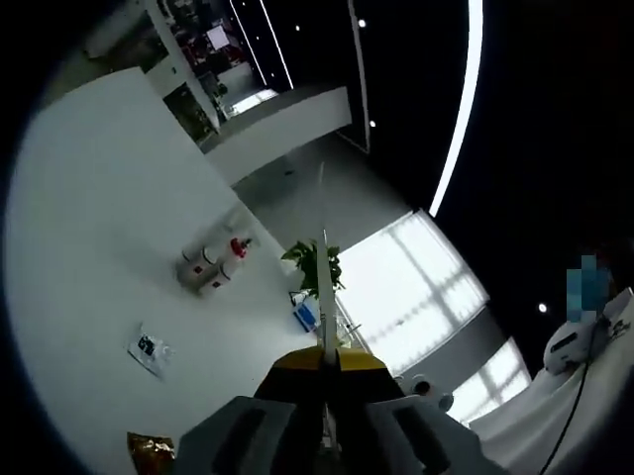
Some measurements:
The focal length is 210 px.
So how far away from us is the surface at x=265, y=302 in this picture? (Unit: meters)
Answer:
Approximately 0.72 meters
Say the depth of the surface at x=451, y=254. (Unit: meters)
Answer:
Approximately 2.54 meters
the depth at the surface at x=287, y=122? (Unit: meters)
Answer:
Approximately 2.35 meters
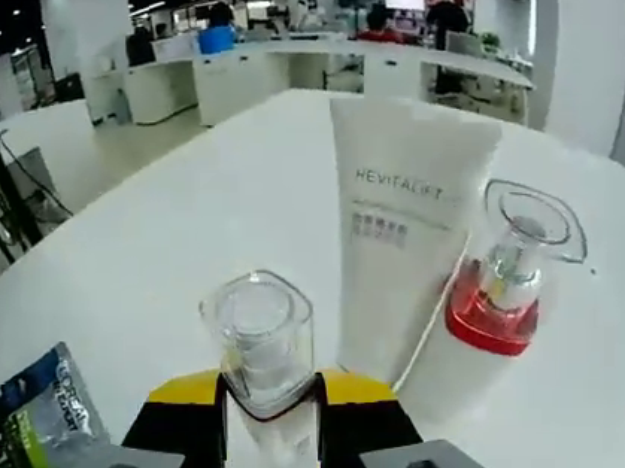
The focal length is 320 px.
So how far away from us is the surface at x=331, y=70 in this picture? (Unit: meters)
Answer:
Approximately 3.89 meters
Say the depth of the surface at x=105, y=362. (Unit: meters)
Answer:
Approximately 0.21 meters
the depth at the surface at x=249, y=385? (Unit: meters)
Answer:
Approximately 0.09 meters
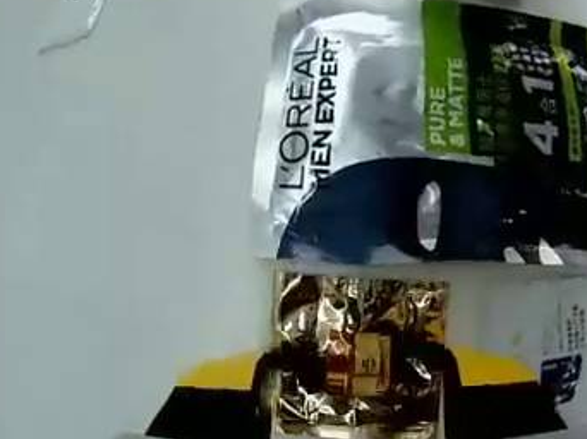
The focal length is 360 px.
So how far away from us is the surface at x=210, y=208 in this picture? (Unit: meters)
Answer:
Approximately 0.14 meters
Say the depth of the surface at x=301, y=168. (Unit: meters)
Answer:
Approximately 0.13 meters
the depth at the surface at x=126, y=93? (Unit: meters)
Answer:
Approximately 0.15 meters
